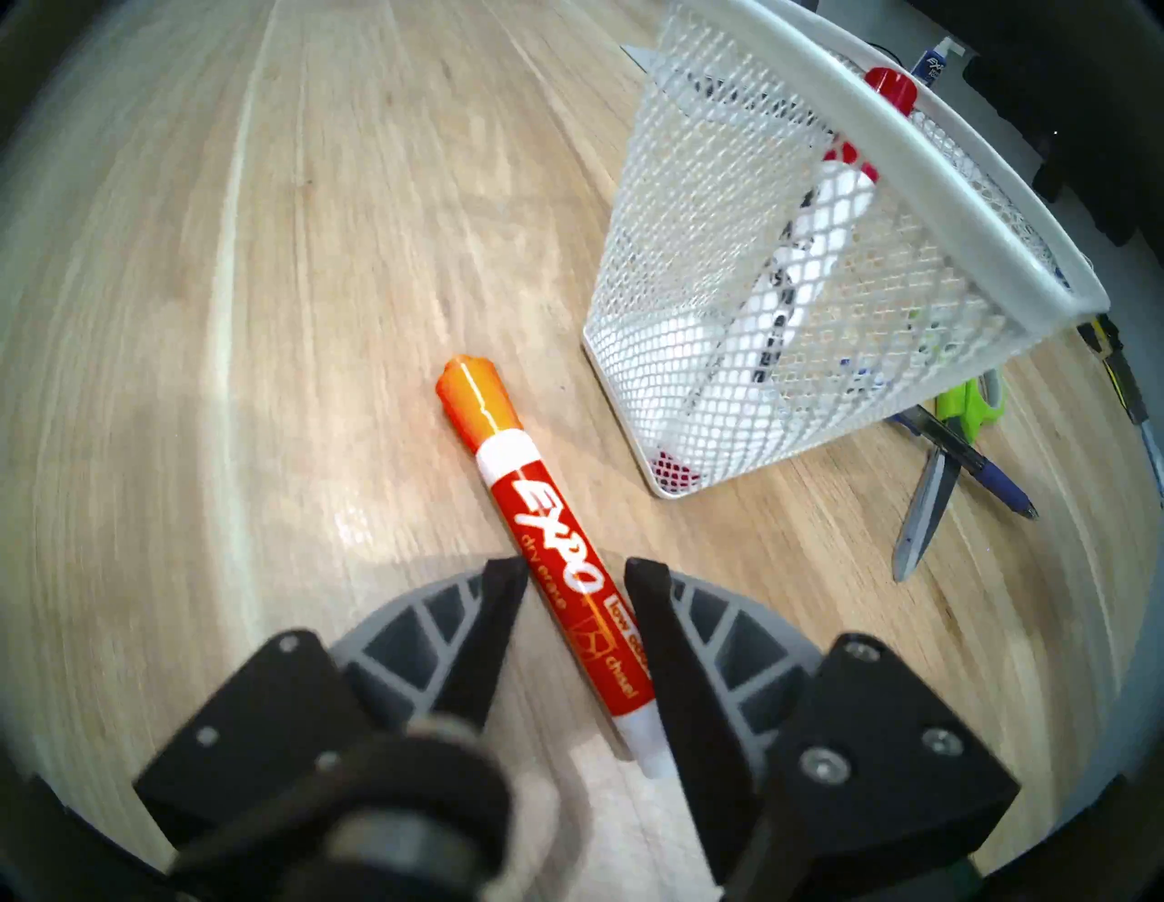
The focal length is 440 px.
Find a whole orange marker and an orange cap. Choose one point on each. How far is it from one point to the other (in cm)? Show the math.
Whole orange marker: at (592, 612), depth ≈ 10.7 cm
Orange cap: at (470, 389), depth ≈ 12.4 cm
Offset across the image ≈ 6.6 cm
Depth offset = 12.4 − 10.7 = 1.7 cm
Distance = √(offset across the image² + depth offset²) = √(6.6² + 1.7²) = 6.8 cm
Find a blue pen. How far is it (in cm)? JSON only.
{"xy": [919, 421], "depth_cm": 18.6}
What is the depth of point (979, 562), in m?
0.176
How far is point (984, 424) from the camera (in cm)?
22.8
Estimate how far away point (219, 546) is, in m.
0.099
